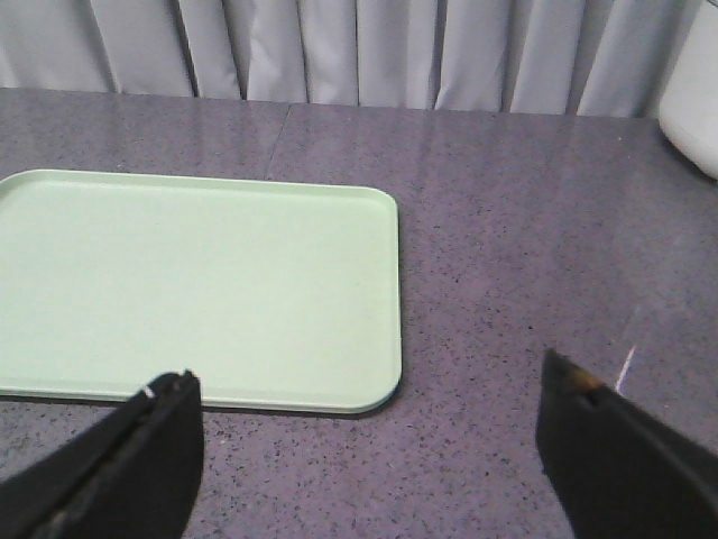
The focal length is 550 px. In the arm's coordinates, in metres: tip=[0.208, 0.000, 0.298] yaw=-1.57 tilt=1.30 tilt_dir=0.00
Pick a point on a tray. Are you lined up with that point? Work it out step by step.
Tray: pixel (255, 285)
Where the gripper would land, going straight down: below the picture
Gap right in the picture: about -0.085 m
Gap up in the picture: about 0.263 m
Picture right, in the arm's axes = (cos(yaw), sin(yaw)) = (cos(-1.57), sin(-1.57)) = (0.001, -1.000)
Picture up, in the arm's axes = (-sin(yaw), cos(yaw)) = (1.000, 0.001)
Move = gap right * picture right + gap up * picture up = -0.085 * (0.001, -1.000) + 0.263 * (1.000, 0.001) = (0.263, 0.085) m
Goal = tip + move = (0.208, 0.000) + (0.263, 0.085) = (0.471, 0.085) m
Distance to move = sqrt(0.263^2 + 0.085^2) = 0.276 m
Lined up (within 0.02 m)? 0.276 >= 0.02, so no
